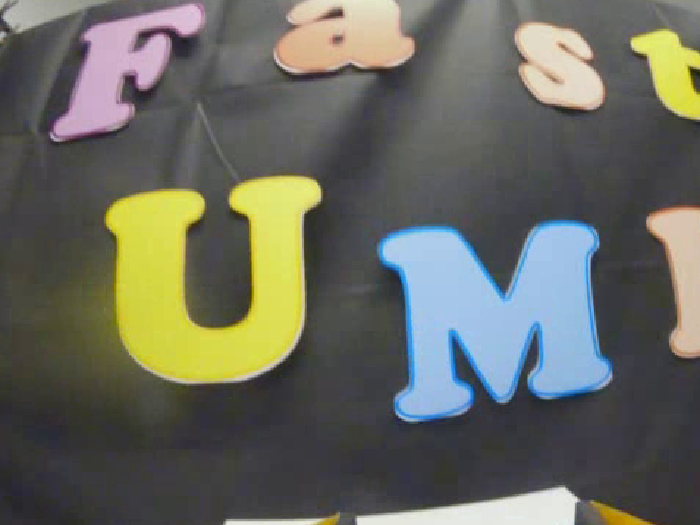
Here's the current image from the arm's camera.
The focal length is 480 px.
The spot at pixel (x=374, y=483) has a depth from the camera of 24 in.
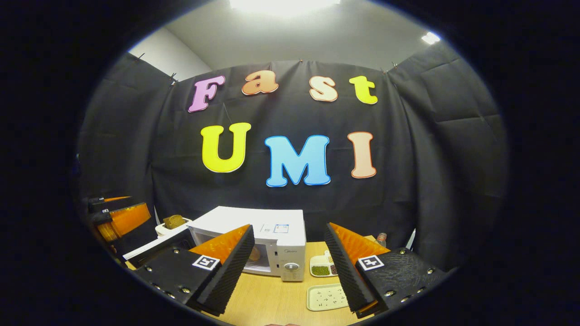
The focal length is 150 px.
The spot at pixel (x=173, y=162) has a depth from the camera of 28 in.
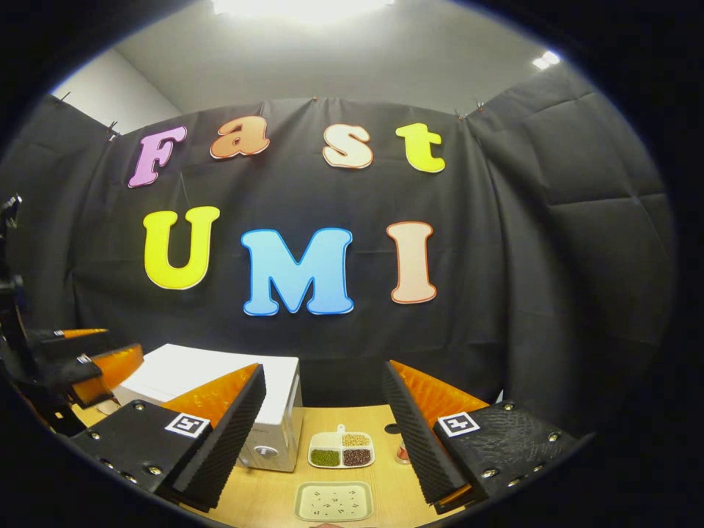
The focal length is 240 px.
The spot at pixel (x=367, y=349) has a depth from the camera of 28 in.
